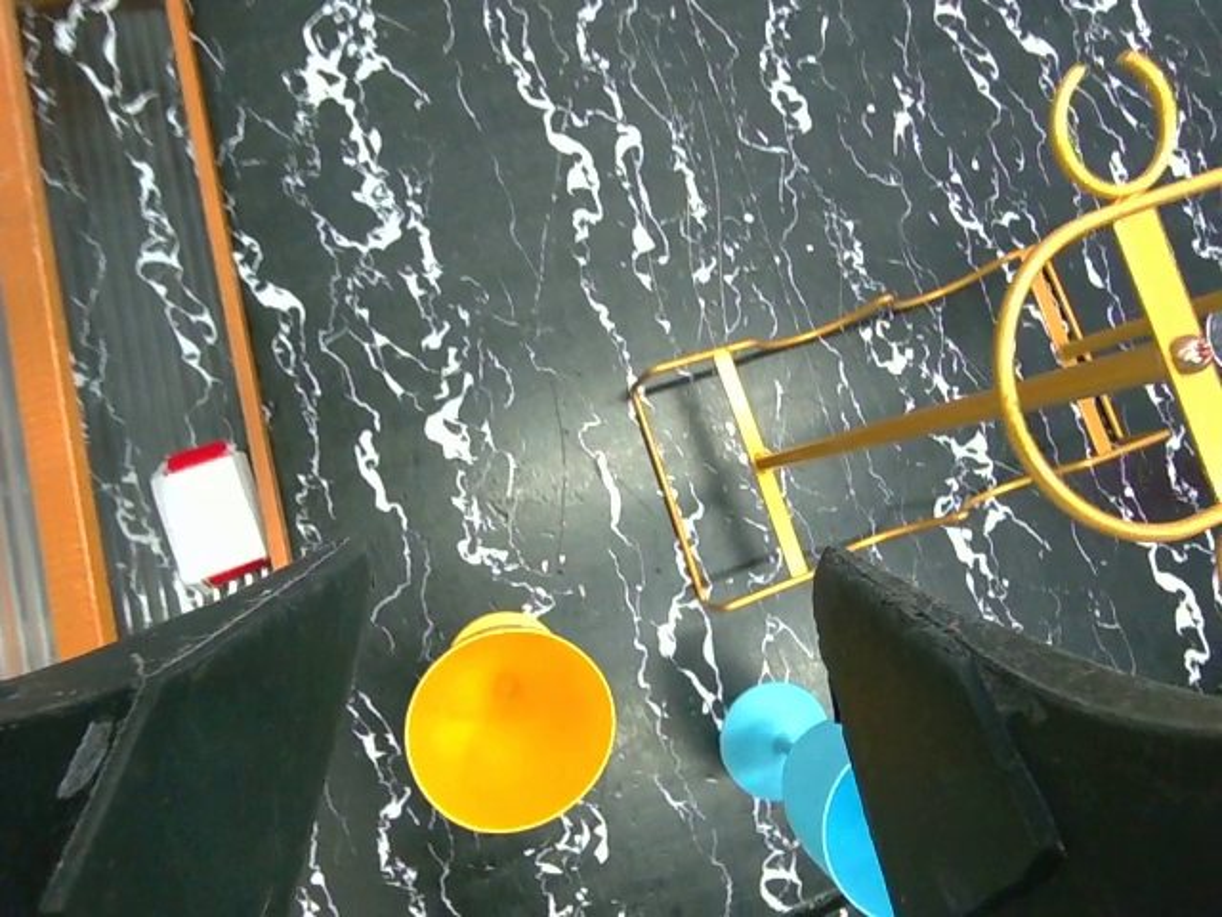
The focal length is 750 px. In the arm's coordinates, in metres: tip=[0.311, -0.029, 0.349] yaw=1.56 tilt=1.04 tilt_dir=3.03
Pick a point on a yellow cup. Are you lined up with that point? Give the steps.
Yellow cup: at (510, 715)
Going straight down, the gripper lands at: (512, 577)
Gap right in the picture ≈ -0.002 m
Gap up in the picture ≈ -0.074 m
Picture right, in the arm's axes = (cos(yaw), sin(yaw)) = (cos(1.56), sin(1.56)) = (0.011, 1.000)
Picture up, in the arm's axes = (-sin(yaw), cos(yaw)) = (-1.000, 0.011)
Move = gap right * picture right + gap up * picture up = -0.002 * (0.011, 1.000) + (-0.074) * (-1.000, 0.011) = (0.074, -0.003) m
New position = tip + move = (0.311, -0.029) + (0.074, -0.003) = (0.385, -0.032) m
Distance to move = sqrt(0.074^2 + (-0.003)^2) = 0.074 m
Lined up (within 0.02 m)? 0.074 >= 0.02, so no
